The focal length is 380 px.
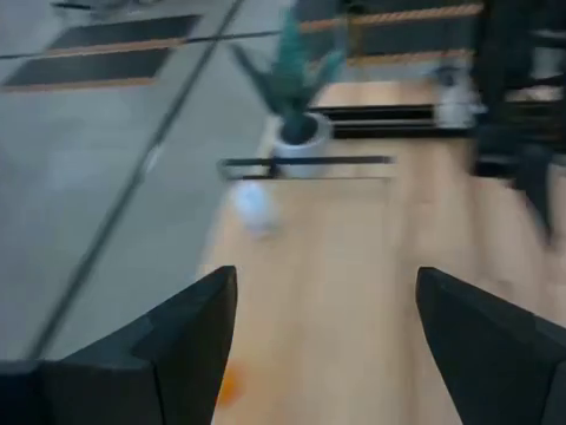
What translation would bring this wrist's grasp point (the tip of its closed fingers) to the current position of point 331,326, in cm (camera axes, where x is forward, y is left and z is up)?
(23.4, -3.1, -8.3)

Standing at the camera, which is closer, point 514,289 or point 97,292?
point 514,289

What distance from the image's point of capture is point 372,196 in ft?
1.40

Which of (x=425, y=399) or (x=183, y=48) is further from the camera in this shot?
(x=183, y=48)

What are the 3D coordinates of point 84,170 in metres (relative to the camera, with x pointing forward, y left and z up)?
(2.217, 1.140, 0.241)

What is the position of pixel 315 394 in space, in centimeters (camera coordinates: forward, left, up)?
(31.0, -2.7, -14.9)

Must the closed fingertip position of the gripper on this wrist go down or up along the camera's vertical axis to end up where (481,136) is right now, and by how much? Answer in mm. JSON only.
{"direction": "up", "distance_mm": 84}

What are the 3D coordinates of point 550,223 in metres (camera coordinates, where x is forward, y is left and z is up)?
(0.291, -0.209, -0.009)

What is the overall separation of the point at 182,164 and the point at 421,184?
1.66 metres

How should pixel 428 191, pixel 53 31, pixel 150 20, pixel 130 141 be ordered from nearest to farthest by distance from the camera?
1. pixel 428 191
2. pixel 130 141
3. pixel 150 20
4. pixel 53 31

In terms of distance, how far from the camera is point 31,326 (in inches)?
63.23

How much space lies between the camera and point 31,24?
384.1 cm

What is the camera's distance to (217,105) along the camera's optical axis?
7.710 ft

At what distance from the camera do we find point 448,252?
1.714ft

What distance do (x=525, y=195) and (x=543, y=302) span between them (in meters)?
0.23

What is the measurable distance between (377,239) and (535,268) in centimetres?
25.3

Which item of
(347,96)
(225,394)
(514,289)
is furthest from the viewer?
(347,96)

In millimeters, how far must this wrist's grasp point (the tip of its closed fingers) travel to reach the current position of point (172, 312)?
48

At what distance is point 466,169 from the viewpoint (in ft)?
1.99

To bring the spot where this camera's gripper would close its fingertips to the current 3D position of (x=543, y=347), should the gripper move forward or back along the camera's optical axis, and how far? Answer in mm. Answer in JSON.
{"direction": "back", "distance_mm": 48}

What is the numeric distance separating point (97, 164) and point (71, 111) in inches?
28.90

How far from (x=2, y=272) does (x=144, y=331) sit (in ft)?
7.28

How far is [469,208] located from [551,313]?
0.579ft

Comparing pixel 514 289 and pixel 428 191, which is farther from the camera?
pixel 428 191

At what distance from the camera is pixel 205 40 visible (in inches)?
115.77

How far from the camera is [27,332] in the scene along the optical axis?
1592 millimetres

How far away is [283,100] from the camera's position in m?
0.56
